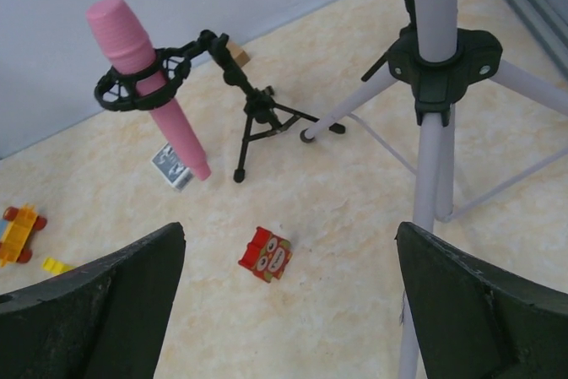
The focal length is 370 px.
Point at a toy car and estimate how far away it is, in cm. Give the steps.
Pixel: (19, 222)
Edges: (0, 265), (27, 205)
Size in pixels = sqrt((27 - 0)**2 + (265 - 205)**2) = 66 px
Actual size ~ 11.1 cm
Depth = focal length * actual size / size in pixels = 370 * 11.1 / 66 = 62.2 cm
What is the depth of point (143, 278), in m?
0.107
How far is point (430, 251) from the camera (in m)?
0.112
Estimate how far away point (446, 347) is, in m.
0.101
